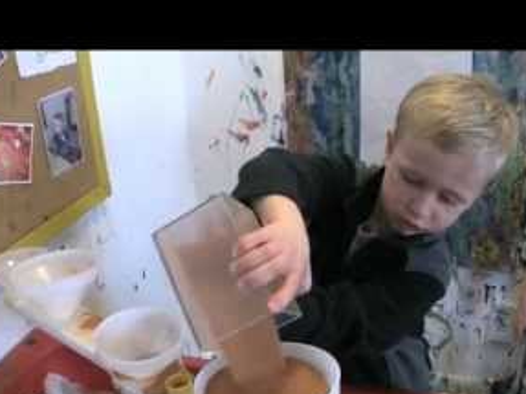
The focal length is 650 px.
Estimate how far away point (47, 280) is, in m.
0.645
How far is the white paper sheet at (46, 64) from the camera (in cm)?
70.2
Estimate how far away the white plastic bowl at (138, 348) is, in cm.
62.5
